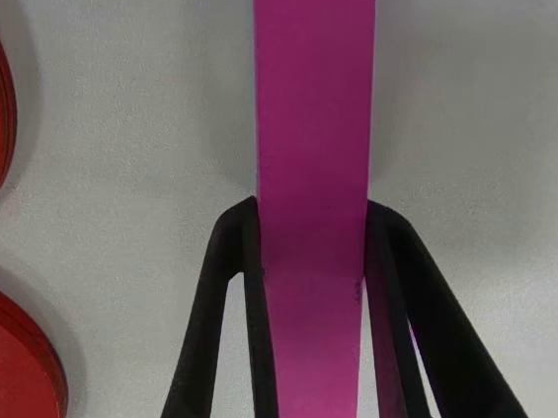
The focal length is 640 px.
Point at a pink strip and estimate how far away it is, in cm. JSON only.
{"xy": [314, 13], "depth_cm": 9.6}
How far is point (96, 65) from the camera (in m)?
0.12
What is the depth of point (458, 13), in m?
0.11
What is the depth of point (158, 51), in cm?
11.7
